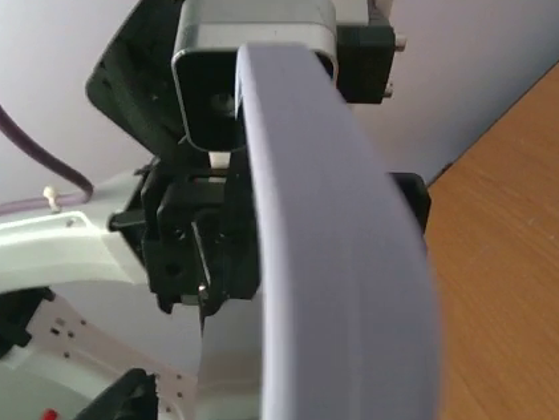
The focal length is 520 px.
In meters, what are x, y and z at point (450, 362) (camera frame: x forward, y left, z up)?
(0.520, -0.168, -0.150)

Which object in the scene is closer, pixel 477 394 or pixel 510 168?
pixel 477 394

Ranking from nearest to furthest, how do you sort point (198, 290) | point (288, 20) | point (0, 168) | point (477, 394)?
point (288, 20) < point (198, 290) < point (477, 394) < point (0, 168)

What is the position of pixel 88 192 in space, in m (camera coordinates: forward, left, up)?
(0.324, 0.122, 0.011)

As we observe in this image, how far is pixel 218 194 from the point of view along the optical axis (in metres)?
0.17

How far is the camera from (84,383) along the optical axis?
448 millimetres

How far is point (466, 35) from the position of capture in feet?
2.36

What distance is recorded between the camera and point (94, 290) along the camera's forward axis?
2.648ft

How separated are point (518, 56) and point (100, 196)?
2.101ft

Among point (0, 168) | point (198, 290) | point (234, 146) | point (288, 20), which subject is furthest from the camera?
point (0, 168)

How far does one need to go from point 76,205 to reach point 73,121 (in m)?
0.41

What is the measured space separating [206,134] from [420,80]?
0.64m

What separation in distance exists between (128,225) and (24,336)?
7.85 inches

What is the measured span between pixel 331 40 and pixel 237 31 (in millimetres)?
24

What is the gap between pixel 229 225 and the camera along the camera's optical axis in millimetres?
162

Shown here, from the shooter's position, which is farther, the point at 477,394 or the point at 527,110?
the point at 527,110

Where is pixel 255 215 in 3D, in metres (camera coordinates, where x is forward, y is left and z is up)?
(0.165, 0.008, -0.002)

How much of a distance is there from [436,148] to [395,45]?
674mm

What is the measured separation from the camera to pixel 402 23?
0.70m

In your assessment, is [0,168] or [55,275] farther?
[0,168]

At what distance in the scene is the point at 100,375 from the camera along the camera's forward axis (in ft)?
1.46

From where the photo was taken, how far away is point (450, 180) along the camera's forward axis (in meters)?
0.69

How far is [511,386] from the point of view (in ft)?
1.49
